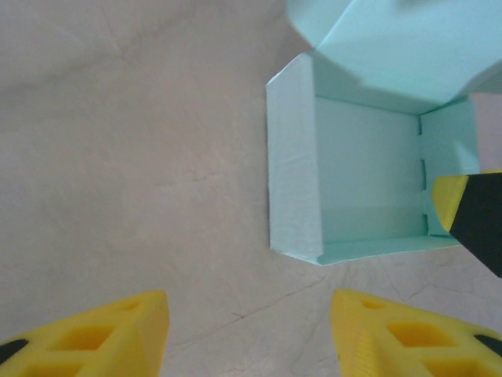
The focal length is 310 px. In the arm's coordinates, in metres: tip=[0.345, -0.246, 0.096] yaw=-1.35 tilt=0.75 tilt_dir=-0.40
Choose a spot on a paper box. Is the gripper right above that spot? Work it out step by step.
Paper box: pixel (369, 165)
Where the gripper would land: (178, 275)
Gap right in the picture ≈ 0.138 m
Gap up in the picture ≈ 0.070 m
Picture right, in the arm's axes = (cos(yaw), sin(yaw)) = (cos(-1.35), sin(-1.35)) = (0.219, -0.976)
Picture up, in the arm's axes = (-sin(yaw), cos(yaw)) = (0.976, 0.219)
Move = gap right · picture right + gap up · picture up = 0.138 · (0.219, -0.976) + 0.070 · (0.976, 0.219) = (0.099, -0.119) m
Goal = tip + move = (0.345, -0.246) + (0.099, -0.119) = (0.444, -0.365) m
Distance to move = √(0.099² + (-0.119)²) = 0.155 m
Lined up (within 0.02 m)? 0.155 ≥ 0.02, so no
